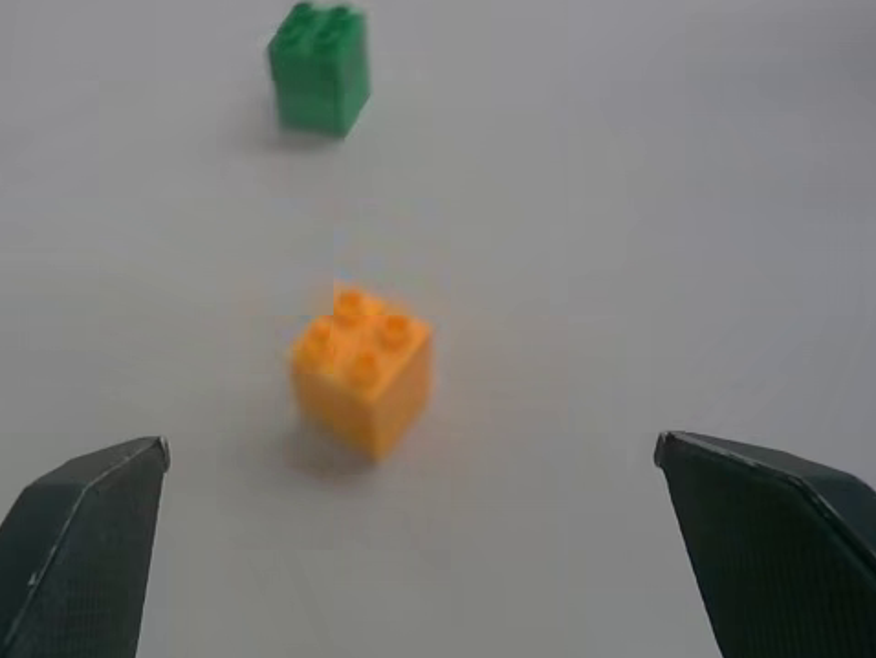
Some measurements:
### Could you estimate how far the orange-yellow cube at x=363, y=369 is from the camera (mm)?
Approx. 188 mm.

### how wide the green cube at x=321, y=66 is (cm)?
Approx. 4.0 cm.

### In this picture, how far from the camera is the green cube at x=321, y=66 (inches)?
Approx. 10.5 in.

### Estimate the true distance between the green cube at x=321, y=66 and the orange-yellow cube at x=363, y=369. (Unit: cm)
Approx. 14.1 cm.

